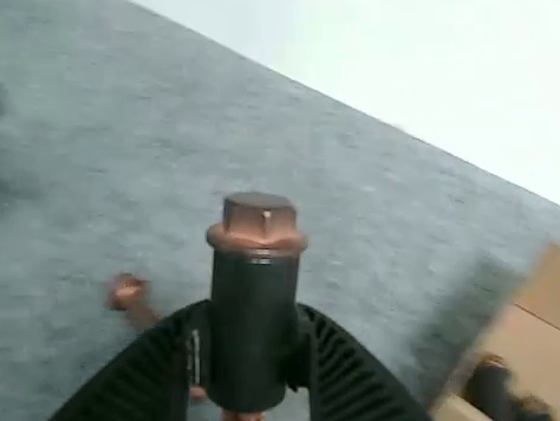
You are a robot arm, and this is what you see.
Estimate the distance from the camera to the black sleeve at 254,300. Roughly is fine. Write numbers in words. eleven centimetres
Quick sanity check: the copper bolt at 256,222 more than 6 centimetres out from the camera? yes
Looking at this photo, what's the depth of the spot at pixel 531,43? Roughly is fine. Write numbers in words. thirty-eight centimetres
Range to the spot at pixel 332,226? Roughly is fine. Write numbers in words. thirty-four centimetres
Estimate how far the black sleeve at 254,300 lies from the spot at pixel 457,399 in the physical scene. Roughly is fine. Write numbers in words. eleven centimetres
Find the real distance, not the image one, between the spot at pixel 223,170 and the spot at pixel 326,367. Roughly is fine. Write numbers in words. twenty-six centimetres
Are the camera and the spot at pixel 223,170 less than 50 centimetres apart? yes
